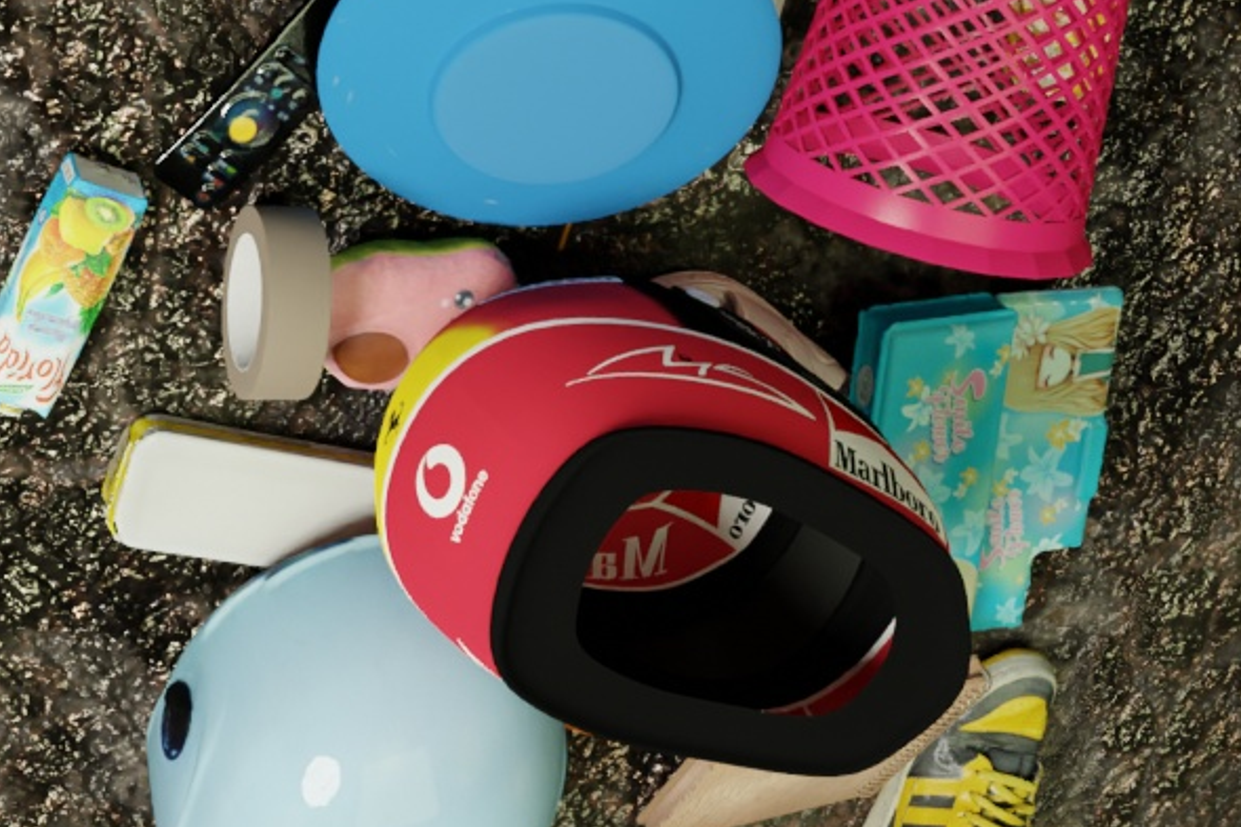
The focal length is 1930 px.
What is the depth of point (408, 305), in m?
0.961
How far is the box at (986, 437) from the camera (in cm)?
112.0
